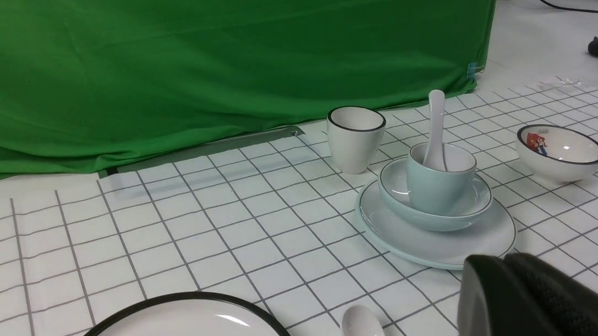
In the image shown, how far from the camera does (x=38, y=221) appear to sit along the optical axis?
0.564 meters

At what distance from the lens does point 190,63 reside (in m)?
0.681

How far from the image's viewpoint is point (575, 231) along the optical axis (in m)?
0.600

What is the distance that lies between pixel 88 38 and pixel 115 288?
311 mm

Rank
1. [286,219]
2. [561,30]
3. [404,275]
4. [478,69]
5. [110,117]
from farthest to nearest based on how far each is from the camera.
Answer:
1. [561,30]
2. [478,69]
3. [110,117]
4. [286,219]
5. [404,275]

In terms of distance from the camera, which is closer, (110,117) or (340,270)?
(340,270)

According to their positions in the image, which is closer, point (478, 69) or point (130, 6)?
point (130, 6)

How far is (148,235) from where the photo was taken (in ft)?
1.812

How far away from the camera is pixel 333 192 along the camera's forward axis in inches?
25.39

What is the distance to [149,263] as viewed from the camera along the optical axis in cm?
51.5

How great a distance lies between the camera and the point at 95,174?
2.129 ft

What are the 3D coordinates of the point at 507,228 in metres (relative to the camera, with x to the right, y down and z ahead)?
(0.246, 0.072, 0.584)

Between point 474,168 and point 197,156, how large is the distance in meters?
0.368

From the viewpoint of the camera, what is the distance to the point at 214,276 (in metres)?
0.503

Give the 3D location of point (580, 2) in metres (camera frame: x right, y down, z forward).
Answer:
(0.994, -0.587, 1.741)

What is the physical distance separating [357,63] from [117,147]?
0.389m

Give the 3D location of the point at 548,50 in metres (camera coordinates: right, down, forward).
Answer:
(0.635, -0.299, 1.254)

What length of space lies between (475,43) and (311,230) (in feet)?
1.776

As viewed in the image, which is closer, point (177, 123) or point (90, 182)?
point (90, 182)

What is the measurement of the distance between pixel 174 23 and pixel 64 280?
34.3 centimetres

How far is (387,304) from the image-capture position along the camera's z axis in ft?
1.583

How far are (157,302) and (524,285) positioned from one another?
1.291ft

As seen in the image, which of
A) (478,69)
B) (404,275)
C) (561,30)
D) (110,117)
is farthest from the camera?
(561,30)
